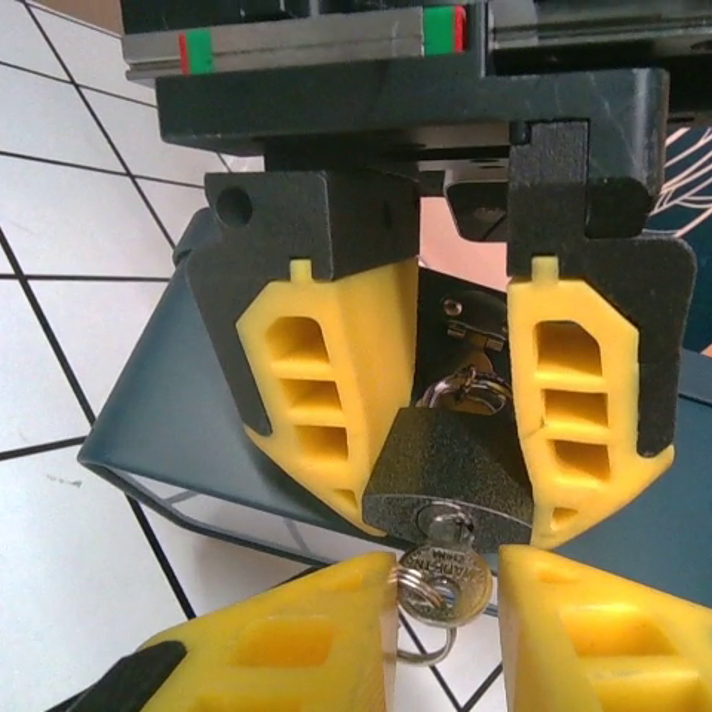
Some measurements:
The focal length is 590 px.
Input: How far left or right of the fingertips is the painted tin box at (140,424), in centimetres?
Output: That's 7.1 cm left.
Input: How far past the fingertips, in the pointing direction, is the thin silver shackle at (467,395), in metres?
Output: About 0.052 m, forward only.
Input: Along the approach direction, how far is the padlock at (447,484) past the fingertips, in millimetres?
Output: Approx. 17 mm.
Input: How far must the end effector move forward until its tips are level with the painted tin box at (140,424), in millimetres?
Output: That'd be 47 mm.
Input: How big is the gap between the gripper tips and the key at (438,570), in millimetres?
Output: approx 4 mm
